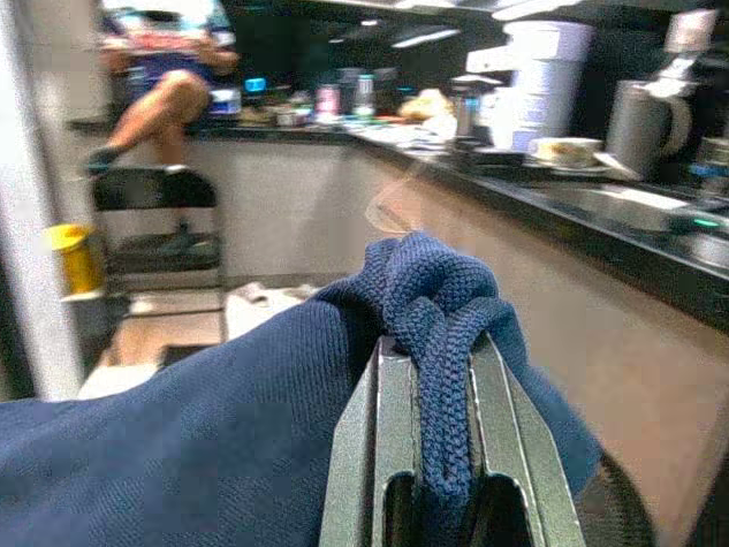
How far does the surface at (347,298) sit from the navy blue garment at (215,424)? Round it. Spell it out.
=> Four centimetres.
Say how much deeper the surface at (45,280) sits than the surface at (347,298). Round it. Spell it out.
=> Ninety-one centimetres.
What's the distance to the navy blue garment at (215,424) from the camera position? Round it. Spell it out.
=> Ten centimetres.
How far off is the surface at (287,514) from whoever took this picture? Round it. Spell it out.
=> Nine centimetres.
Estimate depth: the surface at (136,480). Round it. Spell it out.
=> Eleven centimetres.
In this picture, how far from the camera is the surface at (505,333)? Round it. Spell it out.
=> Ten centimetres.
